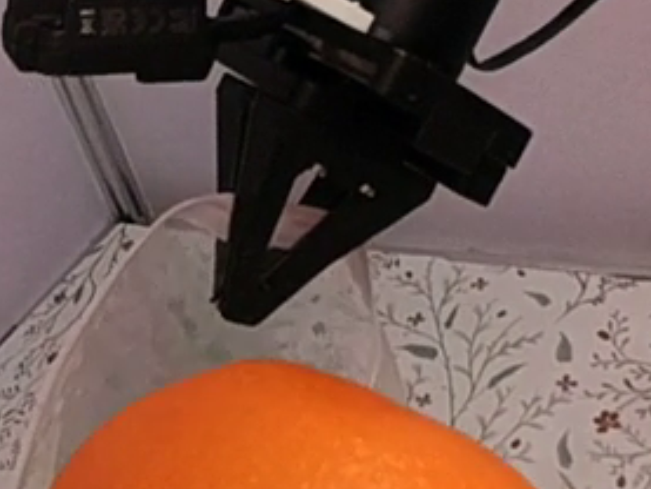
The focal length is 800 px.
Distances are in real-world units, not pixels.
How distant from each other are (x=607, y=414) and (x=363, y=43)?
0.395 meters

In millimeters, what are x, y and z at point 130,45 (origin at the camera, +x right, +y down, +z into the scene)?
(-47, -48, 187)

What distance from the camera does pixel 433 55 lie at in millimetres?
230

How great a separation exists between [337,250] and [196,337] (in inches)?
2.29

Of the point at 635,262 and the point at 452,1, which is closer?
the point at 452,1

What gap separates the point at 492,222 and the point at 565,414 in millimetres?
244

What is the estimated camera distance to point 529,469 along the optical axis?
19.60 inches

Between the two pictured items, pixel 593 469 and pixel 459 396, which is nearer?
pixel 593 469

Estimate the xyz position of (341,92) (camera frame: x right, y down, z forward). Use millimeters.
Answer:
(5, -43, 224)

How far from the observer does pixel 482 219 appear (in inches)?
28.71

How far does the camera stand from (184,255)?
26.7 cm

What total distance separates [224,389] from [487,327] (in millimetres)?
542

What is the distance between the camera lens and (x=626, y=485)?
46.7 cm

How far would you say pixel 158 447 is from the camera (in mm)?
83

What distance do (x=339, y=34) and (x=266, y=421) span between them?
0.483 feet

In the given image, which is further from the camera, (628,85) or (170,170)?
(170,170)

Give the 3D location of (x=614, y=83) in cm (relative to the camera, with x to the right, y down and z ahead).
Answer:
(22.8, -12.5, 59.5)

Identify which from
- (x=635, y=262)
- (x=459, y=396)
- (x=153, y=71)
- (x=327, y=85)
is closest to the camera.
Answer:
(x=153, y=71)

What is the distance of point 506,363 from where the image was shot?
1.898ft

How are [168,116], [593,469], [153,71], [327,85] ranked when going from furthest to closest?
[168,116]
[593,469]
[327,85]
[153,71]

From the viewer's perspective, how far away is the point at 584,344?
57.2 centimetres

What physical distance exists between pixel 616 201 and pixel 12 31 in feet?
1.913

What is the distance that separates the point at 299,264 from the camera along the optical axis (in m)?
0.262
